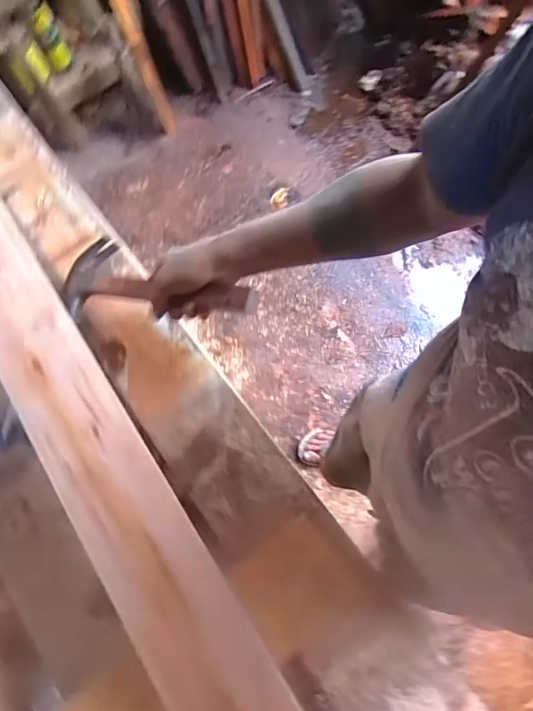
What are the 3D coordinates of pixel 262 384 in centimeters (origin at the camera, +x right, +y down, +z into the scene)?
(-1.1, 9.2, 140.0)

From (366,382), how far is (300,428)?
263 millimetres

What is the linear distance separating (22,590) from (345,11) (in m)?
2.547

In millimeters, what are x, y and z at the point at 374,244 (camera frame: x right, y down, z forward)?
(115, -117, 461)

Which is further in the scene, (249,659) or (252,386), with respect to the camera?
(252,386)

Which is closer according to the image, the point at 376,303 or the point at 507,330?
the point at 507,330

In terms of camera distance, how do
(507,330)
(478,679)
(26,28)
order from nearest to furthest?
1. (507,330)
2. (478,679)
3. (26,28)

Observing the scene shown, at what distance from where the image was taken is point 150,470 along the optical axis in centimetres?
46.9

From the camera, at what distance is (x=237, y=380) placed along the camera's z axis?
1415 millimetres

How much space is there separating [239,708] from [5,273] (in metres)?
0.529

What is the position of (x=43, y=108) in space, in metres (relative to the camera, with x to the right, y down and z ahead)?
(-0.837, -0.925, 1.637)

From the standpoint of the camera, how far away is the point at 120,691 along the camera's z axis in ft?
1.469

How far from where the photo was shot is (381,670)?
1.478 ft

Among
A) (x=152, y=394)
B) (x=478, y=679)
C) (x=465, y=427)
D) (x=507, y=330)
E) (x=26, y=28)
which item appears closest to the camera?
(x=507, y=330)

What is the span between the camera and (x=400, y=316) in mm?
1483

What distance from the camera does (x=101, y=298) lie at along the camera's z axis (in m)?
0.579

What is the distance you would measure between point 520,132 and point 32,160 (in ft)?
2.227

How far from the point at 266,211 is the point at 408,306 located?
0.619 m

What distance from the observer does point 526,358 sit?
0.228 metres

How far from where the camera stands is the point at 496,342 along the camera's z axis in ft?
0.805

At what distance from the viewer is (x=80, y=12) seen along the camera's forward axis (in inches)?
60.16

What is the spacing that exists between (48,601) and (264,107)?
1.814 meters

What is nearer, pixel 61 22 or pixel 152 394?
pixel 152 394
